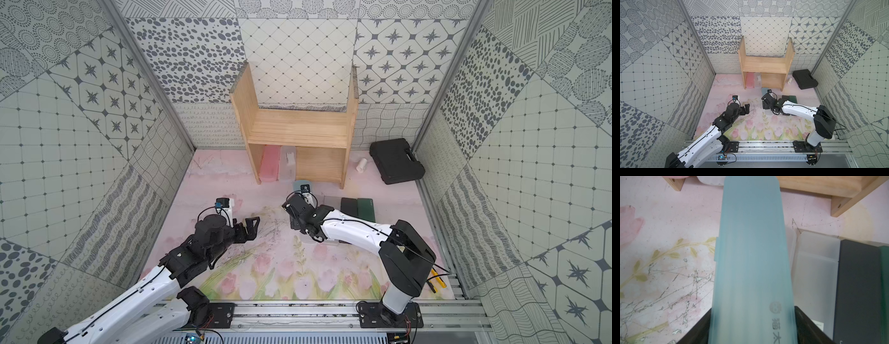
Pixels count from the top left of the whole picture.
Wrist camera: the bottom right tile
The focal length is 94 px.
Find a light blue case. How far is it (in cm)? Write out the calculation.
Position in the image: (752, 263)
Edge pixels: (714, 260), (788, 260)
Size in pixels = 788 - 714 = 74 px
Real size ≈ 7.5 cm
Distance from the camera = focal length × real size / size in pixels = 94 × 7.5 / 74 = 9.5 cm
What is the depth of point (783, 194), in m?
0.23
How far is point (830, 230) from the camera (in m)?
0.21
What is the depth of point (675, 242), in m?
0.21
